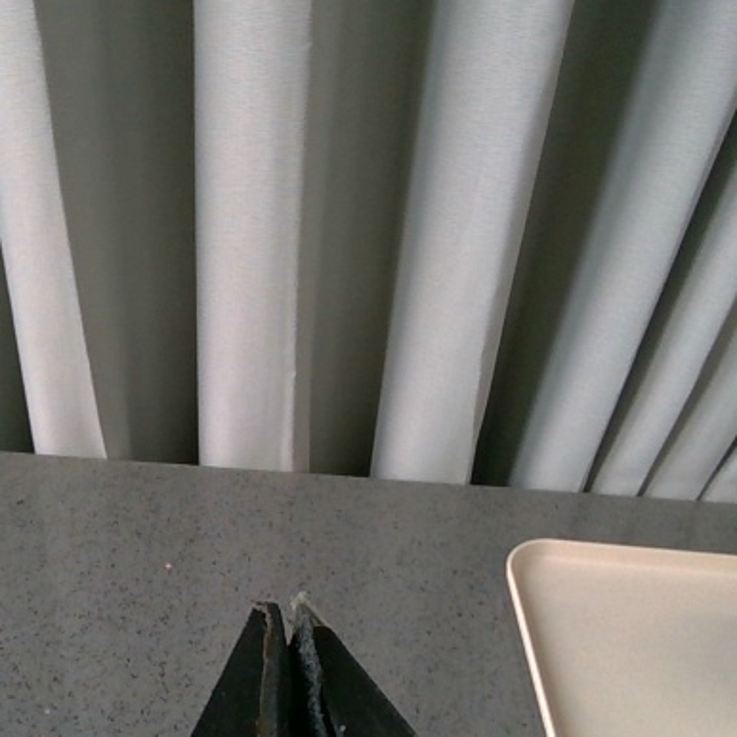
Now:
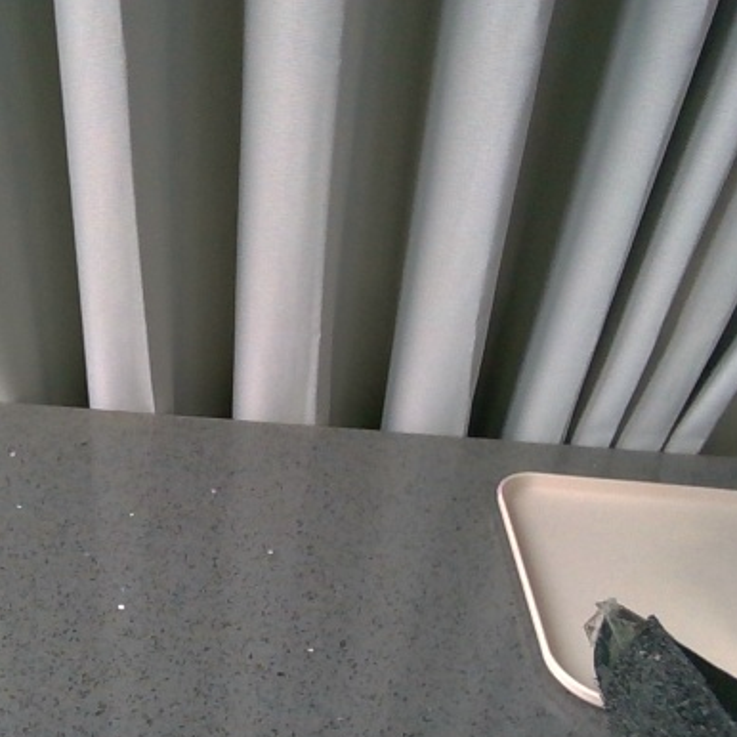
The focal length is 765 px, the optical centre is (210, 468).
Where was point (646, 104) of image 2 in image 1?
[696, 94]
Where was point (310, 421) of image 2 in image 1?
[286, 467]
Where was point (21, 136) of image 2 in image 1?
out of view
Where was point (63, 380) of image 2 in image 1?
[7, 417]
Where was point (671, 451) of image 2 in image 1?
[710, 500]
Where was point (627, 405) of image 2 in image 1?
[658, 449]
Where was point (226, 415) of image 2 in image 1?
[191, 460]
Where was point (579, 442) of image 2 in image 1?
[602, 489]
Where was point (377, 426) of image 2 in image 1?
[365, 472]
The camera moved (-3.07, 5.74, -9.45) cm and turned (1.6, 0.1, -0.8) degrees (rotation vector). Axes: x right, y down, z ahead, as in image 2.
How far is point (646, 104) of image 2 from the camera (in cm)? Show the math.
Match in image 1: (696, 94)
Lens distortion: small
Corrected for the turn = (696, 94) rotated by (-1.6, -0.1, 0.8) degrees = (693, 127)
Disparity in x = 693 − 646 = 47 px
Pixels from centre = 693 − 210 = 483 px
Depth = (focal length × move right − pixels from centre × move ahead) / disparity = (765 × (-3.07) − 483 × (-9.45)) / 47 = (-2348.55 − (-4564.35)) / 47 = 2215.8 / 47 = 47.1 cm
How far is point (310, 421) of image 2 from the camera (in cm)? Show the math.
Match in image 1: (286, 467)
Lens distortion: small
Corrected for the turn = (286, 467) rotated by (-1.6, -0.1, 0.8) degrees = (285, 489)
Disparity in y = 489 − 421 = 68 px
Pixels from centre = 489 − 468 = 21 px
Depth = (focal length × move down − pixels from centre × move ahead) / disparity = (765 × 5.74 − 21 × (-9.45)) / 68 = (4391.1 − (-198.45)) / 68 = 4589.55 / 68 = 67.5 cm
